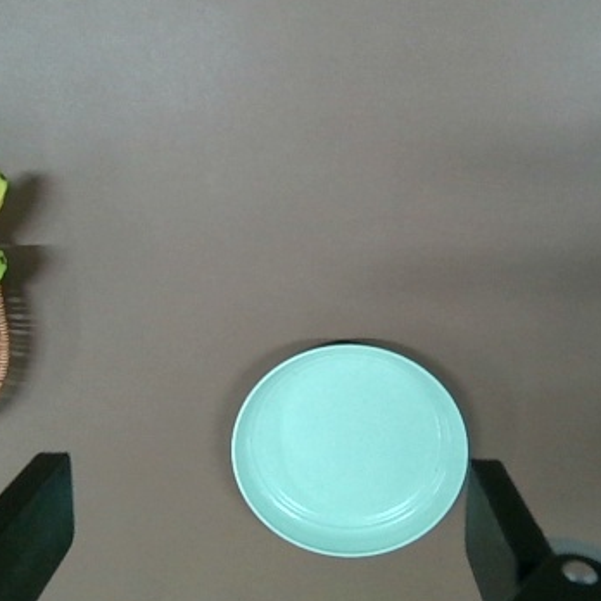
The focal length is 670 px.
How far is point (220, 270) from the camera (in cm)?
55.8
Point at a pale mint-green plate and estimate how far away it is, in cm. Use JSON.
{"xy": [347, 442], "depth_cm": 58.4}
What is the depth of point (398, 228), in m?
0.545
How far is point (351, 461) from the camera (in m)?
0.588
